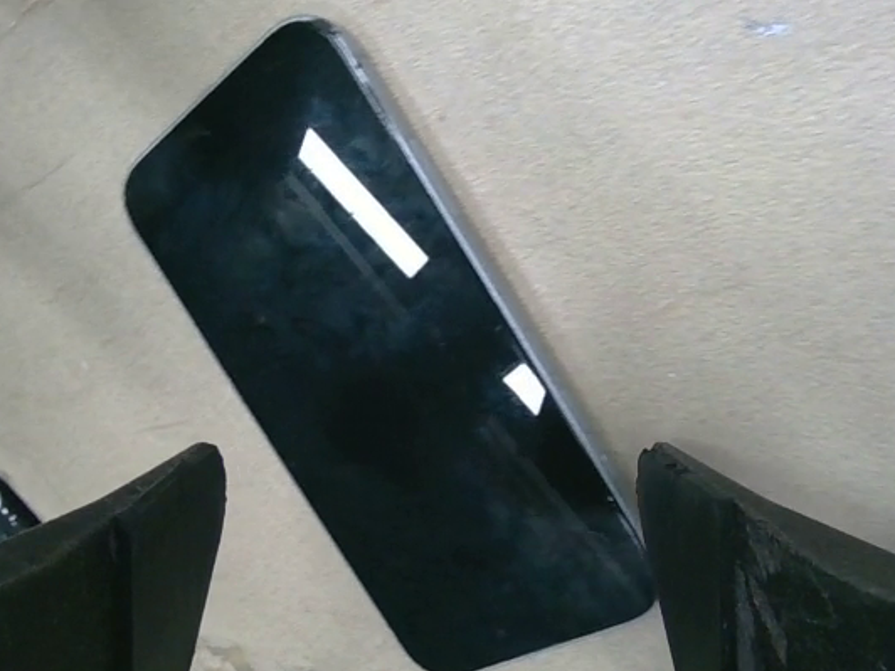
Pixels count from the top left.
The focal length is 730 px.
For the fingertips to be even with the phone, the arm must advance 0.03 m.
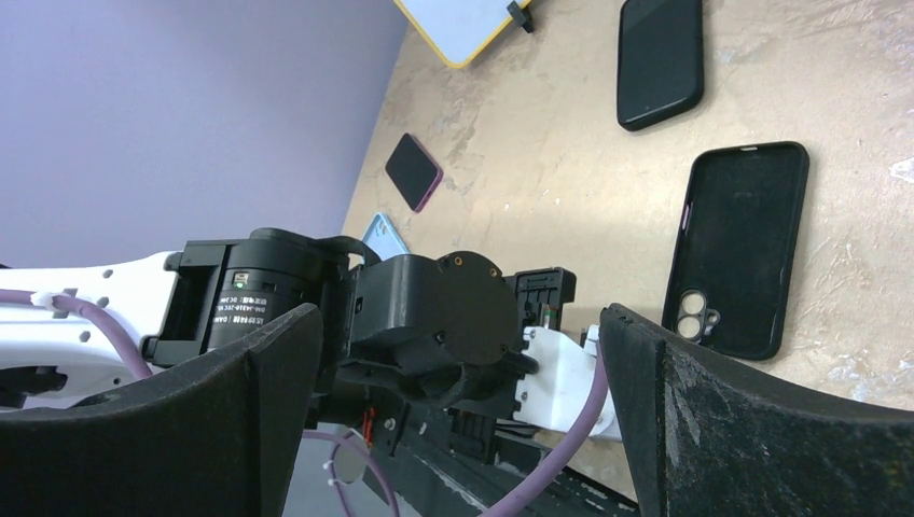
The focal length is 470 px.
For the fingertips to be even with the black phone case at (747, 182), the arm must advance 0.17 m.
